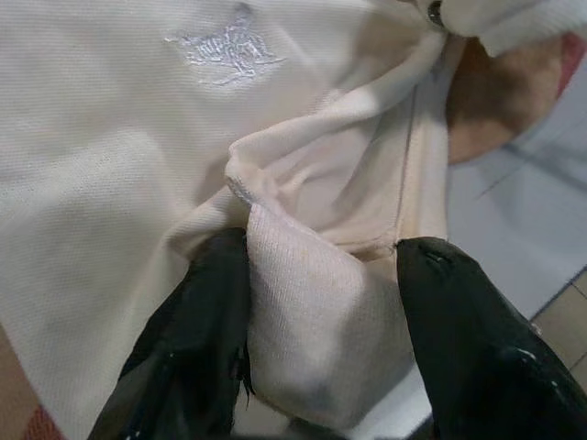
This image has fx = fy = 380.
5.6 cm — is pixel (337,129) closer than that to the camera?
No
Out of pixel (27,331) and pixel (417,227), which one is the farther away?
Pixel (417,227)
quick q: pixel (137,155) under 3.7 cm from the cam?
No
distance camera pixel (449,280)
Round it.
8 cm
